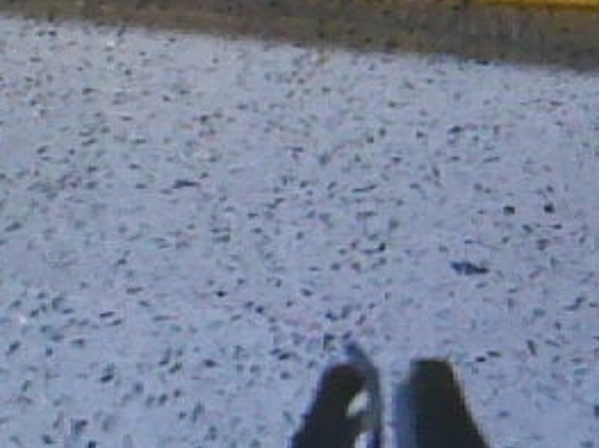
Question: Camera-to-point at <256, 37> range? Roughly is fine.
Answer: around 25 centimeters

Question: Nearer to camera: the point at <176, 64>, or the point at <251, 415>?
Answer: the point at <251, 415>

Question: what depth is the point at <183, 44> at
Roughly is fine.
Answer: around 24 centimeters

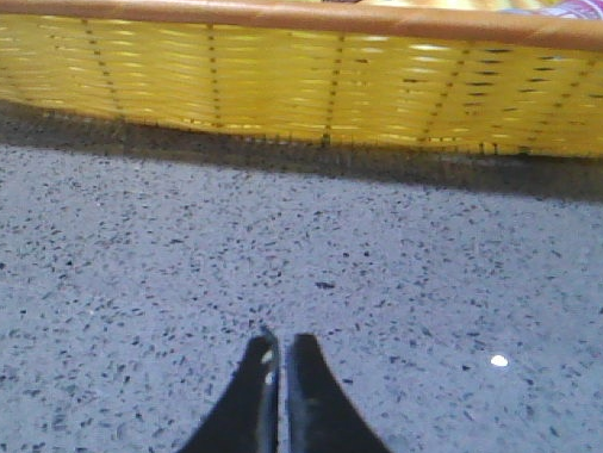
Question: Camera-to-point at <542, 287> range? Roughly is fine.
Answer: around 20 centimeters

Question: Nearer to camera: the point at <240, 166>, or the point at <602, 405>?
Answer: the point at <602, 405>

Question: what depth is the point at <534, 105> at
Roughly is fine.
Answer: around 22 centimeters

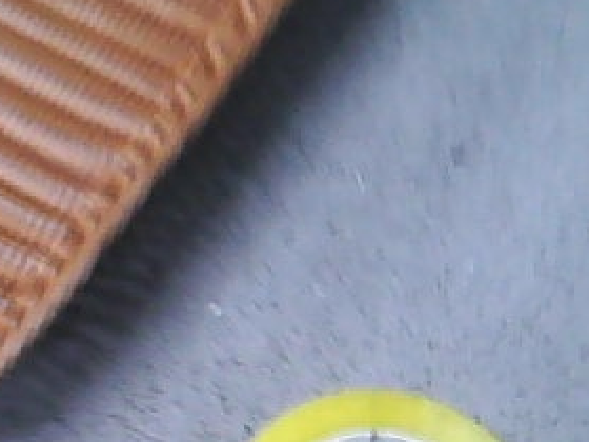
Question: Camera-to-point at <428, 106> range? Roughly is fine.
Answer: around 47 centimeters

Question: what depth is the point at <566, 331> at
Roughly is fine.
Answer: around 42 centimeters

